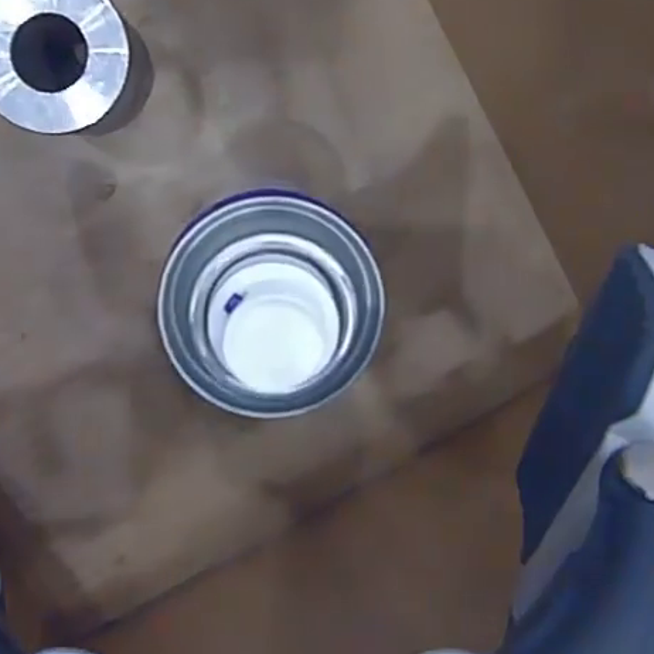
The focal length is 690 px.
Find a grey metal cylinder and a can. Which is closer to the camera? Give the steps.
Grey metal cylinder: at (53, 54), depth: about 17.4 cm
Can: at (272, 288), depth: about 11.5 cm
Depths: 11.5 < 17.4
Closer to the camera: can
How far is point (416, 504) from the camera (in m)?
0.213
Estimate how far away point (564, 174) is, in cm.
18.5
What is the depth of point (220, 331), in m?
0.115
